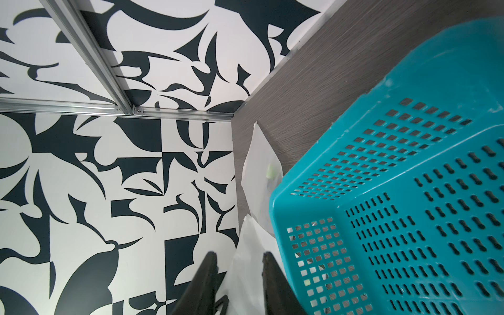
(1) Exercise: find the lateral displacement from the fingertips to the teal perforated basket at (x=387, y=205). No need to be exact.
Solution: Right 178 mm.
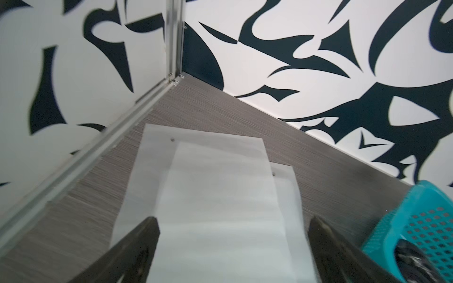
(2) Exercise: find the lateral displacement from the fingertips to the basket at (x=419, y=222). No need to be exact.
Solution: Right 371 mm.
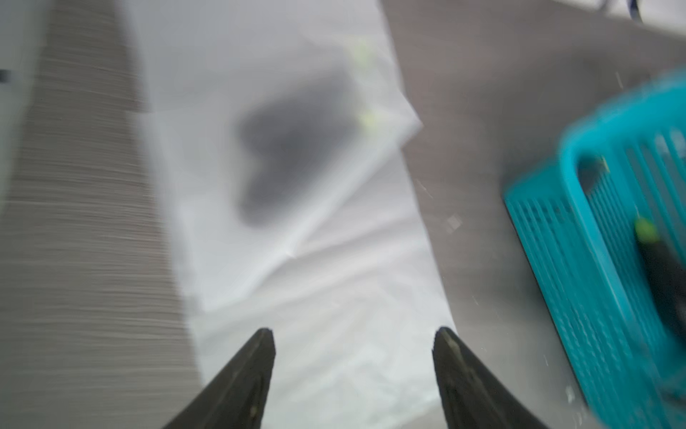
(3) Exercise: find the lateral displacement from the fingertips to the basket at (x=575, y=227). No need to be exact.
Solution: Right 197 mm.
